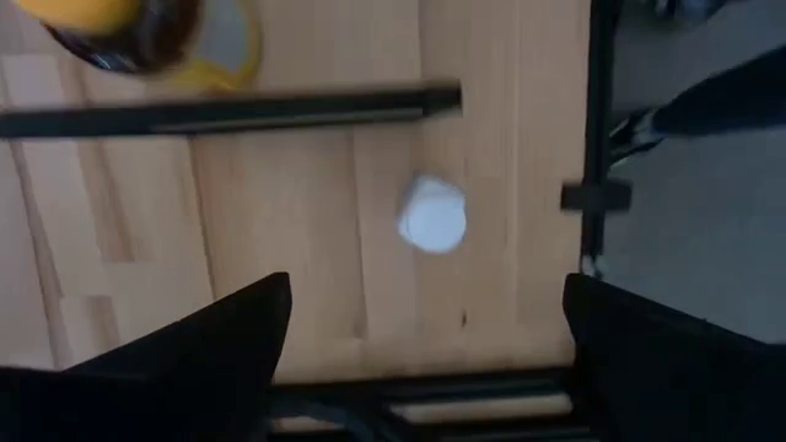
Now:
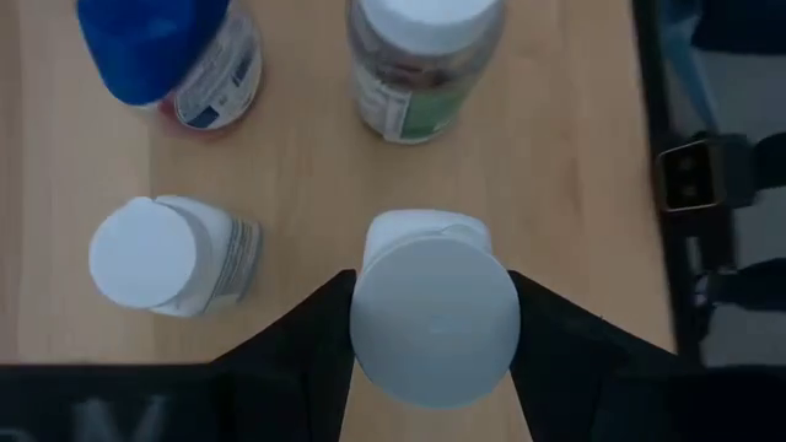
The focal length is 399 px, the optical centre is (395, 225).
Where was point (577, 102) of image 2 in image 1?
out of view
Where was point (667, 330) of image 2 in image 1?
[588, 18]
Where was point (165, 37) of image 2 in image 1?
out of view
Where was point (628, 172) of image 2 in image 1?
out of view
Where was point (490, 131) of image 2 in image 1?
out of view
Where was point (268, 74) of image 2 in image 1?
out of view
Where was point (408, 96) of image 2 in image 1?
out of view
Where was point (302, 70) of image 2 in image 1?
out of view
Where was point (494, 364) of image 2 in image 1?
moved
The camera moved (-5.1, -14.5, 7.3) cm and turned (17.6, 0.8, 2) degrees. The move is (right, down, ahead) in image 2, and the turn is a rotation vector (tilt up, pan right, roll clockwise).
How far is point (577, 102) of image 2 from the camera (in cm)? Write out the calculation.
Match in image 1: out of view, so can't triangulate
Depth ~ 30.0 cm
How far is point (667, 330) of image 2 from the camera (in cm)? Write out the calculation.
Match in image 1: (588, 18)
Lens distortion: small
With the camera's turn undone = (588, 18) rotated by (-17.6, -0.8, -2) degrees = (558, 151)
Shift in y = 151 - 330 = -179 px
Pixels from centre = 151 - 225 = -74 px
Depth = (focal length * move down - pixels from centre * move ahead) / shift = (399 * (-14.5) - (-74) * 7.3) / (-179) = (-5785.5 - (-540.2)) / (-179) = -5245.3 / (-179) = 29.3 cm
